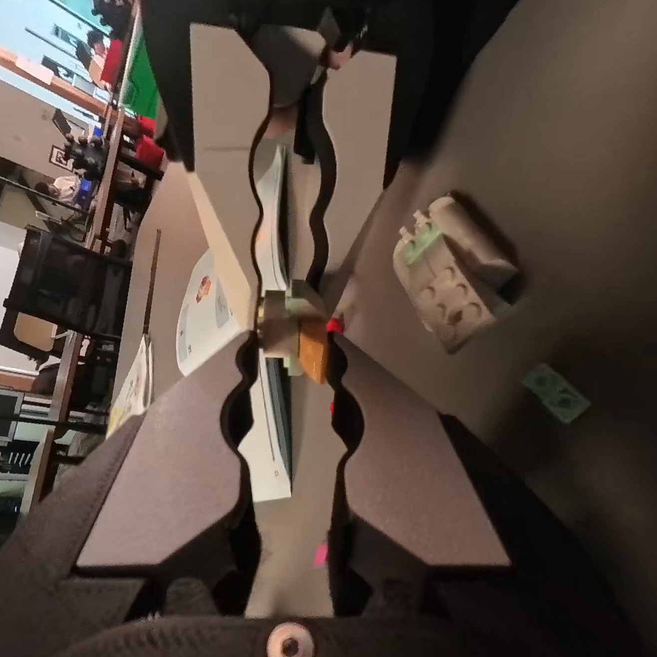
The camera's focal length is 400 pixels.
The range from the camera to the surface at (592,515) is 102 mm.
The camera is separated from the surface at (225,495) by 70 mm.
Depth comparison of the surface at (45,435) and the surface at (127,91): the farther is the surface at (45,435).
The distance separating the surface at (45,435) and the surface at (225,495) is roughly 2381 mm.
